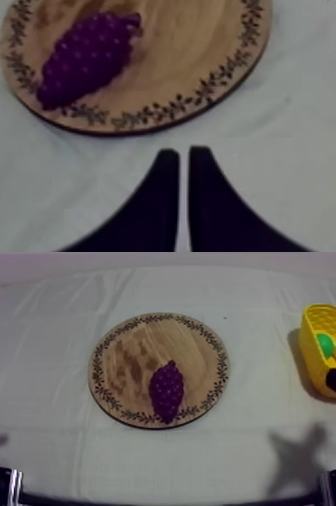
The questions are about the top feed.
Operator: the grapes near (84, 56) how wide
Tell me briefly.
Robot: roughly 2.5 inches
